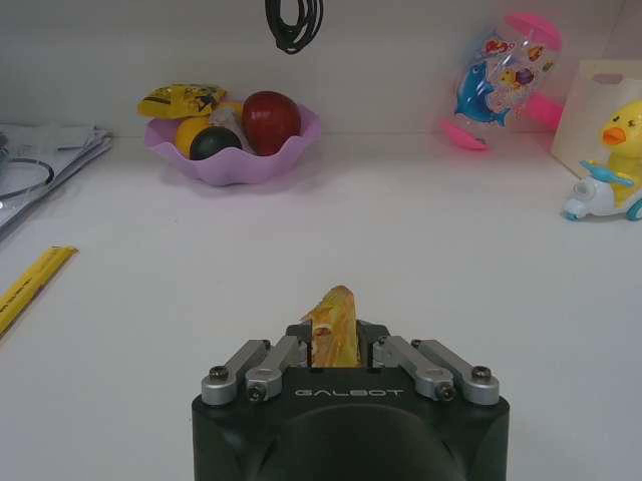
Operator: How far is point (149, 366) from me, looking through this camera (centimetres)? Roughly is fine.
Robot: ~25 centimetres
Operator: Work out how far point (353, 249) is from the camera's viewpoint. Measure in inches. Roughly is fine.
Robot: ~14 inches
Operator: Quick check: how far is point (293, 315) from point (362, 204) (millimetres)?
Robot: ~177 millimetres
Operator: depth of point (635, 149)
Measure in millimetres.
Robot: ~353 millimetres
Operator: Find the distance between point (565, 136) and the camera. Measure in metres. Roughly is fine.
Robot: ~0.50 metres
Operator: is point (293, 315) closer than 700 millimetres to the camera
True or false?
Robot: true
